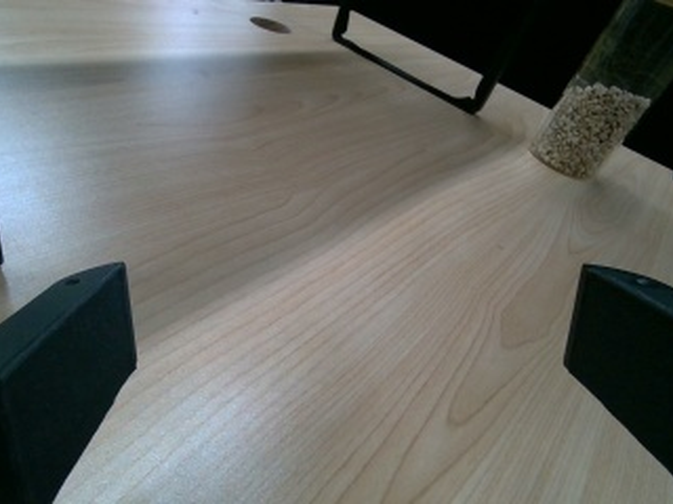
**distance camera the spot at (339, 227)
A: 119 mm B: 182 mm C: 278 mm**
C

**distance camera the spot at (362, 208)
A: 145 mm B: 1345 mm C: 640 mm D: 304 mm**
D

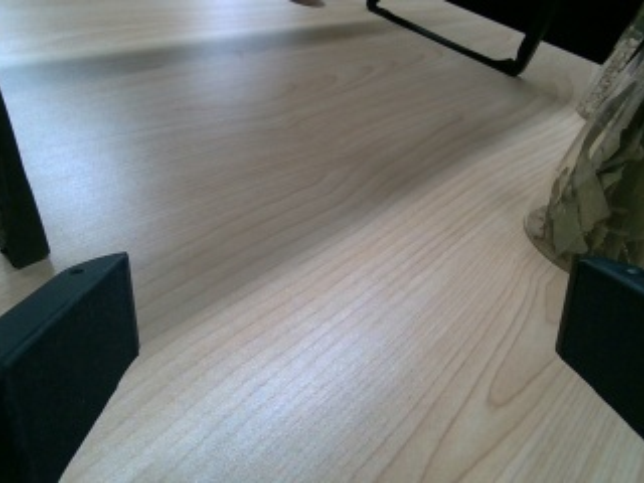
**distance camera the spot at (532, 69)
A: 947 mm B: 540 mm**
B

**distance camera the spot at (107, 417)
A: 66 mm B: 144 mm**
B

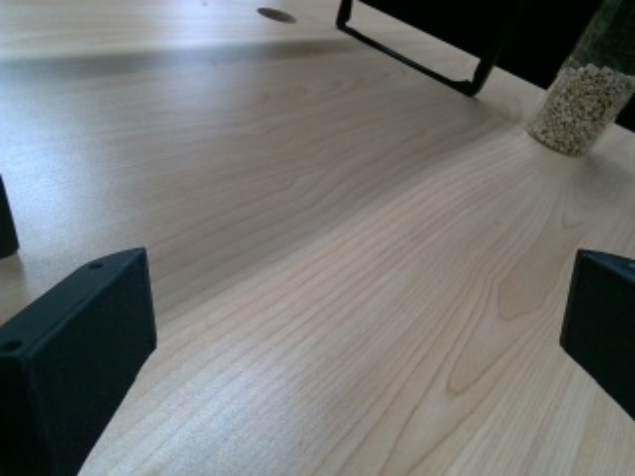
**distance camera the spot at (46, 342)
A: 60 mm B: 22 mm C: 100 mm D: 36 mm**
A

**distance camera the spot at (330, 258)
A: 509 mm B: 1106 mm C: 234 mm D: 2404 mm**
C

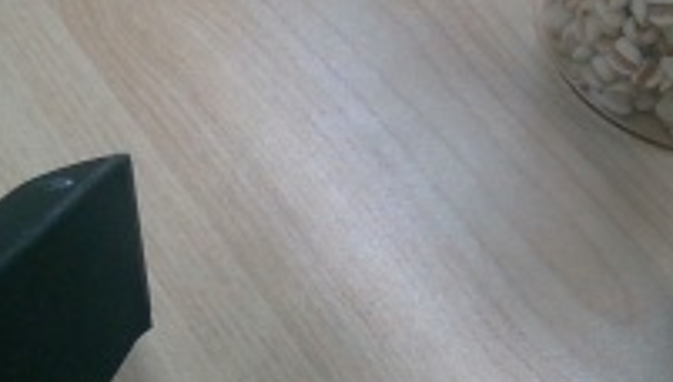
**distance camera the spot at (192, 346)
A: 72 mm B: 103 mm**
B

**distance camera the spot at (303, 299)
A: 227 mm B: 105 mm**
B

